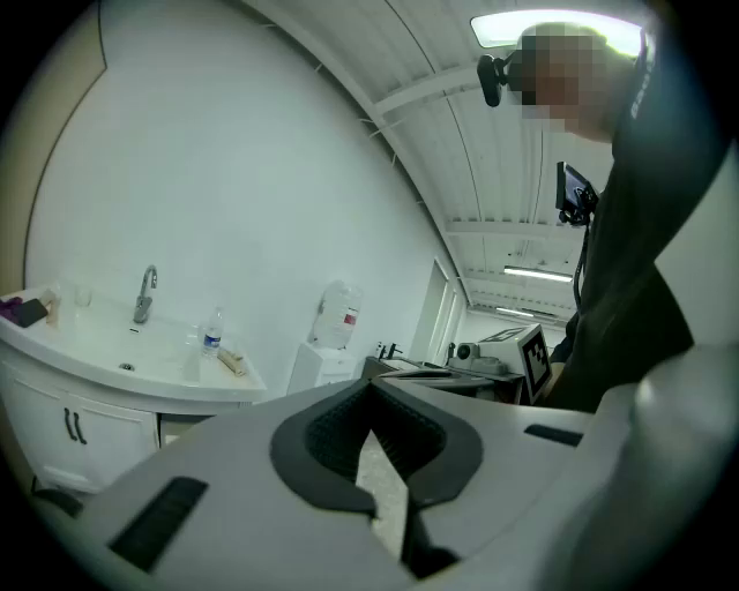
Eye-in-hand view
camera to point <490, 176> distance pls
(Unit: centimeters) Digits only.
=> 148.8
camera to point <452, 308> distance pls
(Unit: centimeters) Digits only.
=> 396.6
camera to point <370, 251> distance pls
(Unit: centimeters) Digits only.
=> 153.0
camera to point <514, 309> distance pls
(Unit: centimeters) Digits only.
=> 373.8
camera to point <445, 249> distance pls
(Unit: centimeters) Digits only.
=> 312.3
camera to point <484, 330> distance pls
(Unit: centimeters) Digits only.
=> 426.6
